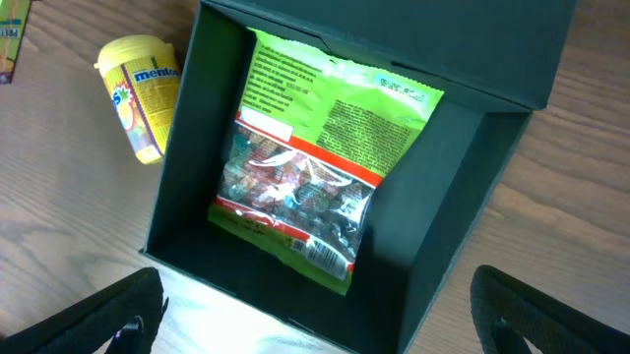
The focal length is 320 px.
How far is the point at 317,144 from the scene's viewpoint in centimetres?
24.0

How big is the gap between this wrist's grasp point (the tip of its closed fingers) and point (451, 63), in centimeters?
13.3

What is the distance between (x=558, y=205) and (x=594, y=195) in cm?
2.3

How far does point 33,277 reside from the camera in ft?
1.242

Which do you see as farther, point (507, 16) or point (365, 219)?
point (365, 219)

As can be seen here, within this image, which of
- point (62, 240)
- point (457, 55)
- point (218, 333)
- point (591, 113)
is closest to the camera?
point (457, 55)

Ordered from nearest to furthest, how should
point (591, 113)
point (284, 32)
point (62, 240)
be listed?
1. point (284, 32)
2. point (591, 113)
3. point (62, 240)

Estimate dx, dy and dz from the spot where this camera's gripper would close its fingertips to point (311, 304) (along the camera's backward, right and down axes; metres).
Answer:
(-0.131, 0.000, 0.057)

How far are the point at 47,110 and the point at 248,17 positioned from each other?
271mm

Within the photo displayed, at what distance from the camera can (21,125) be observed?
336 millimetres

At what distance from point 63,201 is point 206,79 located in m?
0.252

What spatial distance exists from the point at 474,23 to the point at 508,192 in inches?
5.41

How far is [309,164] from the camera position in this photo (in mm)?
243

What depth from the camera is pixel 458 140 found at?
0.790ft

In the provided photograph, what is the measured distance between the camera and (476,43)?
161 millimetres

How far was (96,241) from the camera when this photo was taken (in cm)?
34.5

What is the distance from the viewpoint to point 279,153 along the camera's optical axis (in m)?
0.249

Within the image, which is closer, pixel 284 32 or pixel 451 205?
pixel 284 32

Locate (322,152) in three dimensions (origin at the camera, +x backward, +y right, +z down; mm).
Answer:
(-240, 8, -17)

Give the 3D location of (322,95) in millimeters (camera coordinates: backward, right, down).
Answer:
(-240, 8, -60)

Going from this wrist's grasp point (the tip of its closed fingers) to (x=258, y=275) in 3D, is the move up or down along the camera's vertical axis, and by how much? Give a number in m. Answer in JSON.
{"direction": "down", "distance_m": 0.040}

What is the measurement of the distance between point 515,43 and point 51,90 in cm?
39.8

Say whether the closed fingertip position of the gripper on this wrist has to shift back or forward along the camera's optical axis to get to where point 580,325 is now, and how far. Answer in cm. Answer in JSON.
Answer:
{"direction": "back", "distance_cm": 3.8}

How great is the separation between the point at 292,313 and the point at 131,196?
0.216 m

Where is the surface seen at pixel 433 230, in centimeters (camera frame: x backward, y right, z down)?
(-24.4, 9.3, 4.2)

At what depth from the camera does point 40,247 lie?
1.199ft

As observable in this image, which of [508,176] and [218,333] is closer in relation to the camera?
[508,176]
